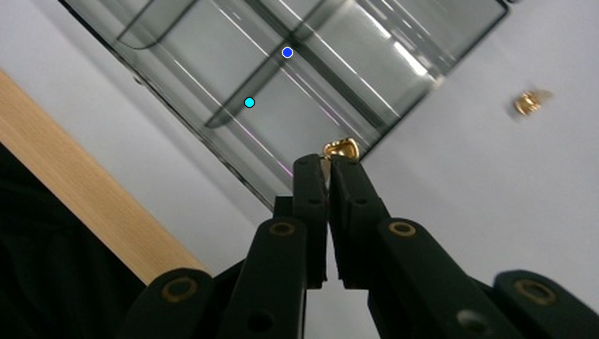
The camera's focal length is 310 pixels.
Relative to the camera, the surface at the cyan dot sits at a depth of 166 millimeters.
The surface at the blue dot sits 164 millimeters from the camera.
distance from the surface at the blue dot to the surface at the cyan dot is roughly 33 millimeters
